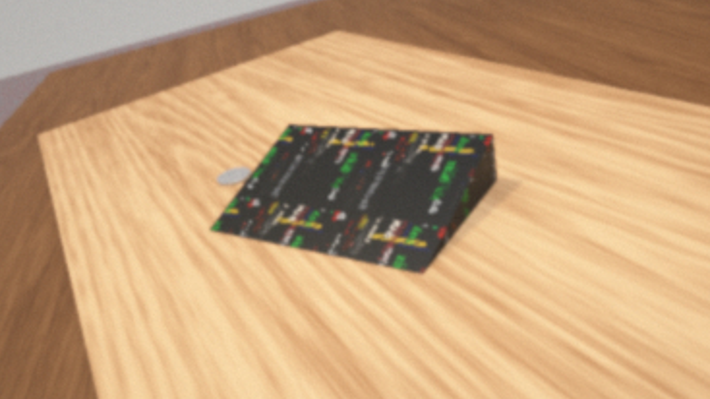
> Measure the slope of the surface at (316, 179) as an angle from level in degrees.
around 17°
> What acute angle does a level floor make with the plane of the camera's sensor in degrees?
around 62°
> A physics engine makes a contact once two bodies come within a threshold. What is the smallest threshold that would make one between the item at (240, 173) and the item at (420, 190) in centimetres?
around 1.8 centimetres
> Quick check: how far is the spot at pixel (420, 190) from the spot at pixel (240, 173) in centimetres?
around 12.6 centimetres
